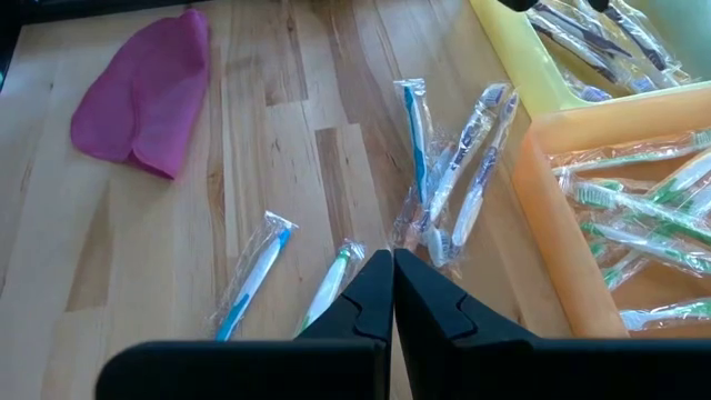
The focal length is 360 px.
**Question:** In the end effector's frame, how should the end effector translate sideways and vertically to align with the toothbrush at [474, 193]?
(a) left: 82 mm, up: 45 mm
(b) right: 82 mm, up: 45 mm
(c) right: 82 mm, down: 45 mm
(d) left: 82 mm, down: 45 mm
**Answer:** c

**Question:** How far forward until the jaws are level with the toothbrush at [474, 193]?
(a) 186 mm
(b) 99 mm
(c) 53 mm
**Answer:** a

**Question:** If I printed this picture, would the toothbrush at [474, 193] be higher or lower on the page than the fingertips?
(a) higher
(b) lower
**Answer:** a

